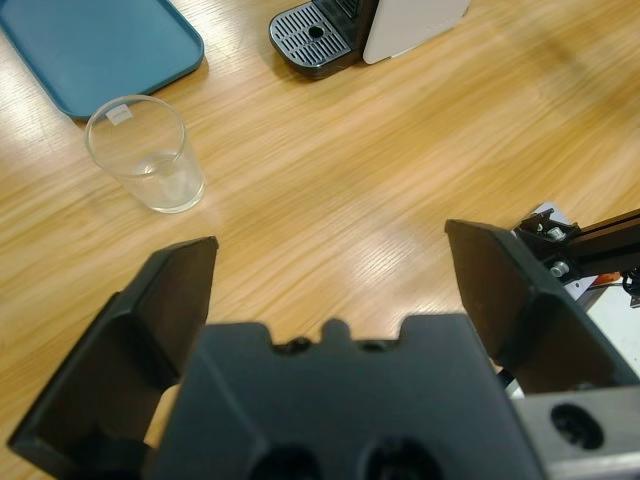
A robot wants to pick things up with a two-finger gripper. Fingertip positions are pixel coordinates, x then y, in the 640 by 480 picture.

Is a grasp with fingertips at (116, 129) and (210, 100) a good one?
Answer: No

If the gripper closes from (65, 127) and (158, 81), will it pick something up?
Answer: No

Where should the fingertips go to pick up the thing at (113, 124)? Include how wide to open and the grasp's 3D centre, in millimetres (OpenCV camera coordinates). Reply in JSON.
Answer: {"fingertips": [[94, 172], [191, 122]], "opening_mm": 90, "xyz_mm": [-156, -97, 254]}

